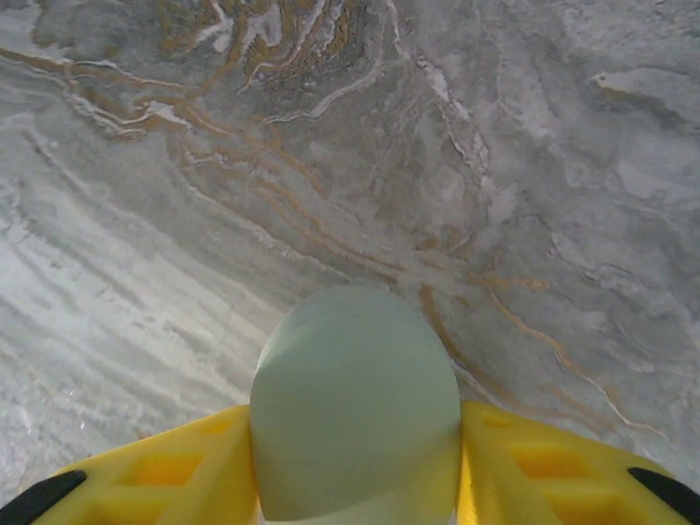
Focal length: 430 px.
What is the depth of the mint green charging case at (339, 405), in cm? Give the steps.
True size ≈ 3.8 cm
Edges: (251, 405), (458, 405)
Apparent size = 458 − 251 = 207 px
Distance from the camera = focal length × true size ÷ apparent size = 430 × 3.8 ÷ 207 = 7.9 cm
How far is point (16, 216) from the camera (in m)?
0.115
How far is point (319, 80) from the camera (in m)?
0.100
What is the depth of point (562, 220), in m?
0.100
